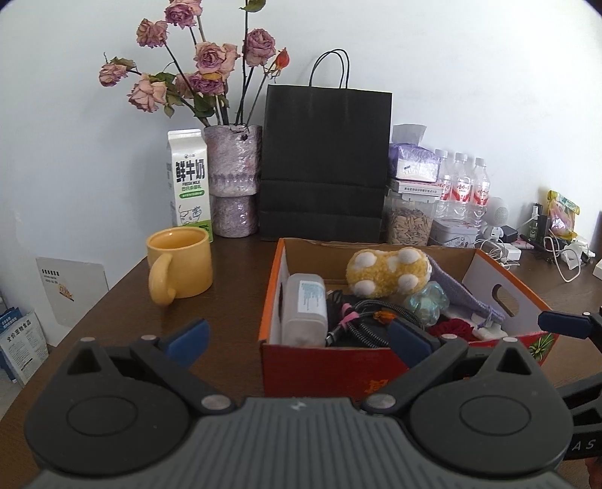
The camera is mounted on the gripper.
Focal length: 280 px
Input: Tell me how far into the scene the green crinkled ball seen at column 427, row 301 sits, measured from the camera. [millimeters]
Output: ~302 mm
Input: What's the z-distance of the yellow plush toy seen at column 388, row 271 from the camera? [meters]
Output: ~0.307 m
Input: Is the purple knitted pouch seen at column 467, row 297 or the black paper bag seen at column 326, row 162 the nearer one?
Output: the purple knitted pouch
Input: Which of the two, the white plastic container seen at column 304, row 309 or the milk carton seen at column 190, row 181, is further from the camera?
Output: the milk carton
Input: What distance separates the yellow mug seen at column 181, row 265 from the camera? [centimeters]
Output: ~34.8 cm
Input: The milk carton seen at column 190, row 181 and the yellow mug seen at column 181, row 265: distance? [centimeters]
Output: ~22.1 cm
